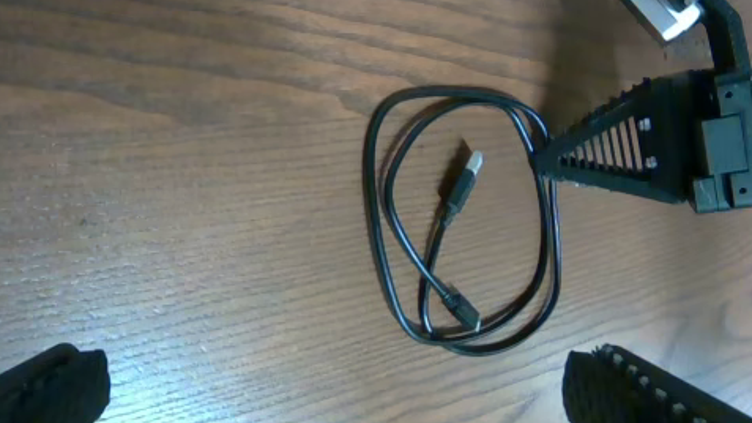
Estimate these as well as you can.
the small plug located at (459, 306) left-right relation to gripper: right
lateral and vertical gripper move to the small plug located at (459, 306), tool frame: right by 67 millimeters, down by 107 millimeters
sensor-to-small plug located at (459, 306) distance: 281 millimeters
